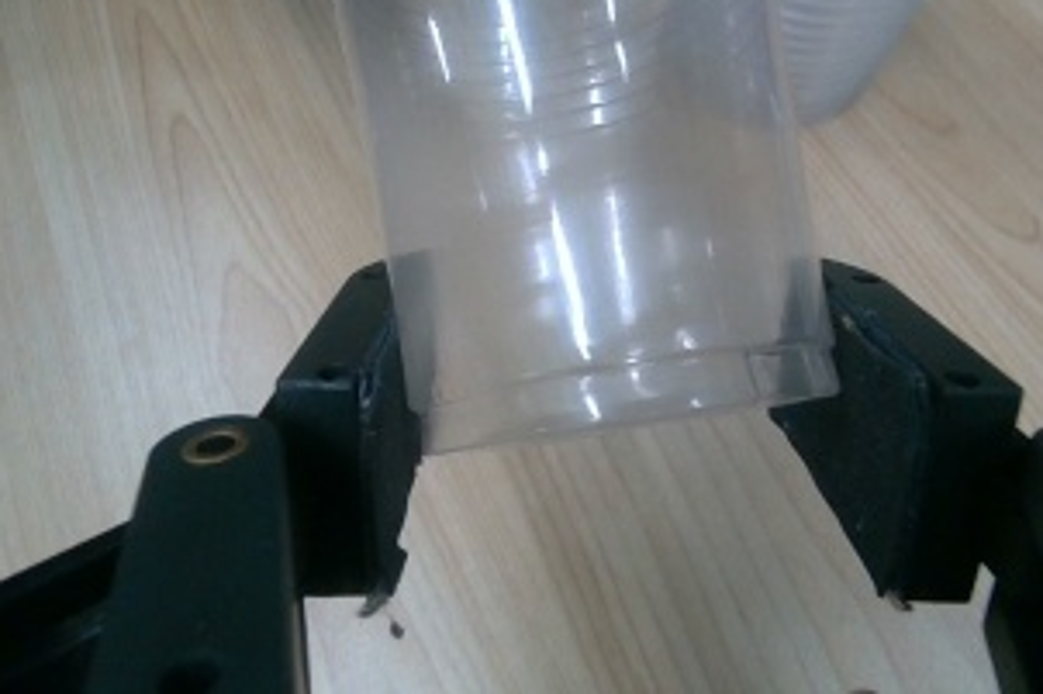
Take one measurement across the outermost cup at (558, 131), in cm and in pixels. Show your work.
Physical span ≈ 4.5 cm
Edge pixels: (375, 163), (780, 94)
Apparent span = √((780 - 375)² + (163 - 94)²) = 411 px
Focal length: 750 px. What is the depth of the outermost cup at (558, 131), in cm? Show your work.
Distance from the camera = focal length × physical span / apparent span = 750 × 4.5 / 411 = 8.2 cm
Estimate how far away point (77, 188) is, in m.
0.234
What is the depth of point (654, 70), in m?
0.076
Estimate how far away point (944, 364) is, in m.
0.072
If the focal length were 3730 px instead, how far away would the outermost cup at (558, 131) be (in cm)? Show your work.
Distance from the camera = focal length × physical span / apparent span = 3730 × 4.5 / 411 = 40.8 cm
